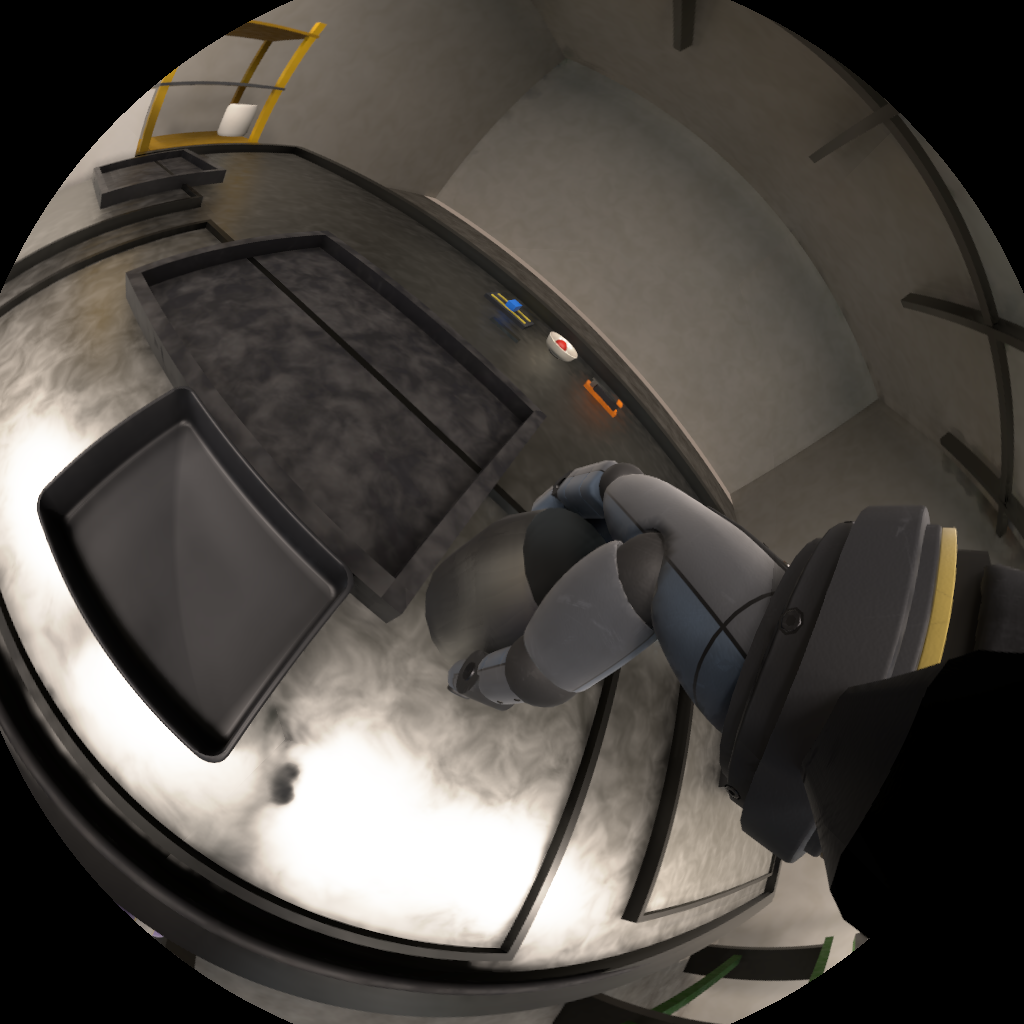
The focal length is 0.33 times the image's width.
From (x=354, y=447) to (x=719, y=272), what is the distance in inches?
277.35

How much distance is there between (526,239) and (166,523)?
24.188 ft

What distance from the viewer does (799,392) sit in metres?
4.791

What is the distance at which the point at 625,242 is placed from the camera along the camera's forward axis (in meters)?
4.577

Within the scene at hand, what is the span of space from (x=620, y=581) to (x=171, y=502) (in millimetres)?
397

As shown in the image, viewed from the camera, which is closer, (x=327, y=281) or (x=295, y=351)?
(x=295, y=351)

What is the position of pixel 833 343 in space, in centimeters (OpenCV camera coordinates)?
(637.2, -334.0, 383.2)

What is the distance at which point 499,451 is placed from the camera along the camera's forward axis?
49.7 cm

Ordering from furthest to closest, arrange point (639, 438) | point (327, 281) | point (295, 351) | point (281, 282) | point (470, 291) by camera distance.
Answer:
point (639, 438) > point (470, 291) > point (327, 281) > point (281, 282) > point (295, 351)

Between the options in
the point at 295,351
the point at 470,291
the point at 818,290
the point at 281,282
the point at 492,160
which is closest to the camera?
the point at 295,351

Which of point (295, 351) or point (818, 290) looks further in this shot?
point (818, 290)

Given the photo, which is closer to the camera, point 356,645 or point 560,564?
point 560,564

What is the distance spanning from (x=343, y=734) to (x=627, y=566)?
323 mm

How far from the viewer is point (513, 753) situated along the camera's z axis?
0.334 meters

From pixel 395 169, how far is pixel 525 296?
19.858 ft

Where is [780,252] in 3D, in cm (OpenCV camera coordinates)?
(492.9, -476.4, 338.2)

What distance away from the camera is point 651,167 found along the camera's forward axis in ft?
11.040

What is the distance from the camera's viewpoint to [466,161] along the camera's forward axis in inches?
165.58

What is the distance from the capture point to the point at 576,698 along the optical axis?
432 mm

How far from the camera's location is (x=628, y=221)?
4.280m

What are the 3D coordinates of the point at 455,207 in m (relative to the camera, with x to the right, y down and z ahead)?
(-1.206, -6.499, 5.006)

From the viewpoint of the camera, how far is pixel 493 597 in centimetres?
10.8

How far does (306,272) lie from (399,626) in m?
0.670
